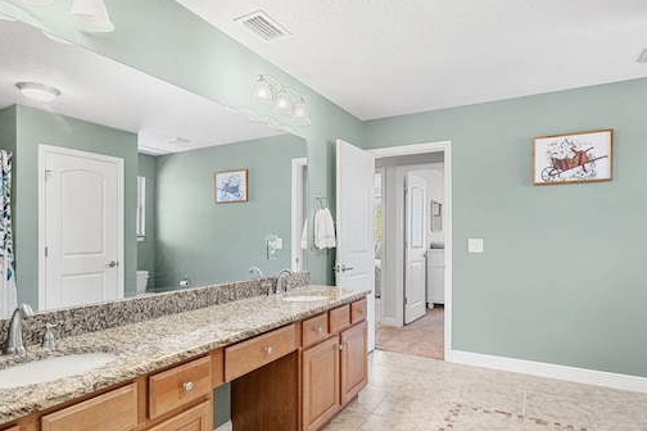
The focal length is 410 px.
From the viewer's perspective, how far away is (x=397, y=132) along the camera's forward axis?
4.06 meters

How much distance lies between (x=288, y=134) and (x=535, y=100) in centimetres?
210

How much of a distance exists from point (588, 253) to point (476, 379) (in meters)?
1.33

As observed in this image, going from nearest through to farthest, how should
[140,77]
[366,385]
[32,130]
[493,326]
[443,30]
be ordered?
[32,130]
[140,77]
[443,30]
[366,385]
[493,326]

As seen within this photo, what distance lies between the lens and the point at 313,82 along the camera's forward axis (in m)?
3.26

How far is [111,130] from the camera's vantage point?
6.22 feet

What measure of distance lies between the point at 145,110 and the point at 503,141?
284cm

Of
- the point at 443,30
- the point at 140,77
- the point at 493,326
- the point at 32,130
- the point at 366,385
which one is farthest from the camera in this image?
the point at 493,326

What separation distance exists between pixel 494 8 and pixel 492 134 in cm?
152

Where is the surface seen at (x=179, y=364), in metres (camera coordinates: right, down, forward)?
(-0.51, 0.53, 1.42)

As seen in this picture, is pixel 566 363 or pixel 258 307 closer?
pixel 258 307

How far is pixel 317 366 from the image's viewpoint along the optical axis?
2.25 m

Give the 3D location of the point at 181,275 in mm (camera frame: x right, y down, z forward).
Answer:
(-759, 323, 2184)

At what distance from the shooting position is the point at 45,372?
4.53 ft

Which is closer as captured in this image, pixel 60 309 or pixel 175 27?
pixel 60 309

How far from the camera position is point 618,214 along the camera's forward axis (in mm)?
3062

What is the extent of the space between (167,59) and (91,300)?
124 cm

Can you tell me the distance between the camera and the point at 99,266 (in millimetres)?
1796

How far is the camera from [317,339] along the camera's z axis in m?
2.26

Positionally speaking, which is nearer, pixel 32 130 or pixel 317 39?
pixel 32 130

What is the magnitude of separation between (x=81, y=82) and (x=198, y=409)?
1430 millimetres

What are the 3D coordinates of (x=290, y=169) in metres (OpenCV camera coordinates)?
(-0.24, -0.33, 3.03)

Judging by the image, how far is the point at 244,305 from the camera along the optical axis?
7.56 feet
